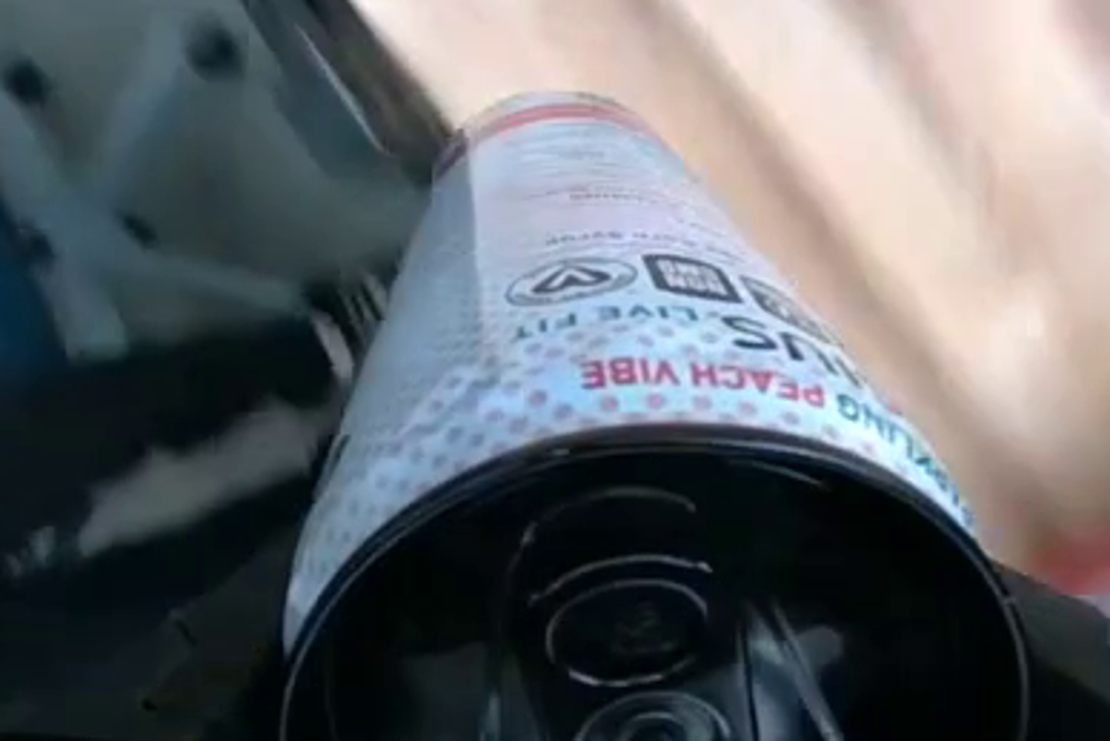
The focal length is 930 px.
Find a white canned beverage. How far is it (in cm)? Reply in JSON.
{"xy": [607, 353], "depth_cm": 7.3}
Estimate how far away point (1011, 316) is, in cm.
30.9
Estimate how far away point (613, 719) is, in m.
0.07
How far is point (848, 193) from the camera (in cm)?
31.8
